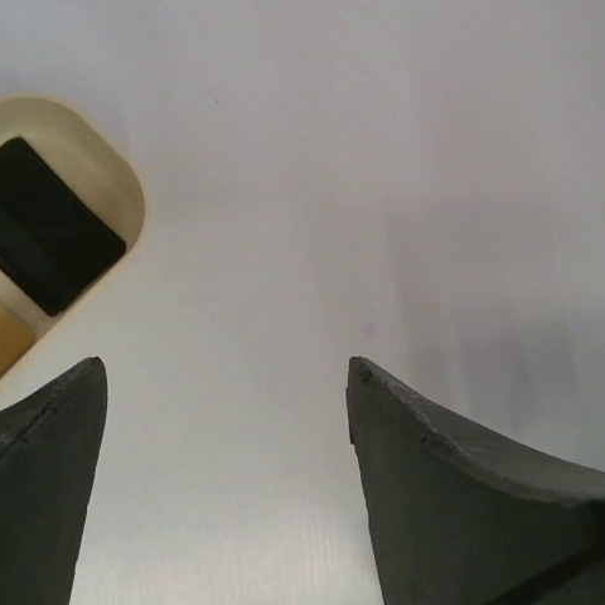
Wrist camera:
Operator: If x were measured rightward from the left edge, which of the black card at (32, 224) and the image centre would have the higher x, the centre or the object?
Robot: the centre
Operator: Which way should the black card at (32, 224) slide to get farther from the centre of the photo, left or right?
Robot: left
